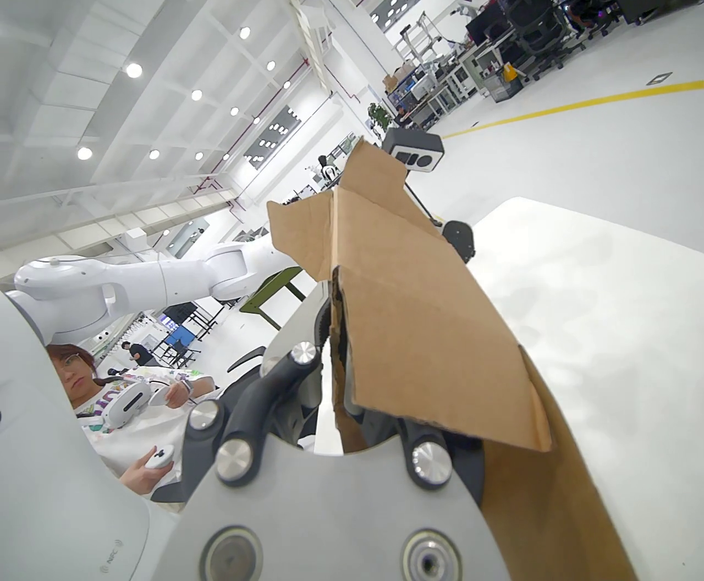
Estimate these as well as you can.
From where the picture was taken, the spot at pixel (253, 75) is about 509 centimetres away.
From where the picture was taken, the spot at pixel (139, 114) is about 410 centimetres away.
From where the picture was taken, the spot at pixel (388, 28) is about 396 centimetres away.
From where the picture was taken, the spot at pixel (139, 116) is about 413 centimetres away.
From where the picture was taken, the spot at pixel (119, 152) is about 438 centimetres away.
From where the picture was taken, the spot at pixel (590, 255) is about 33 centimetres away.
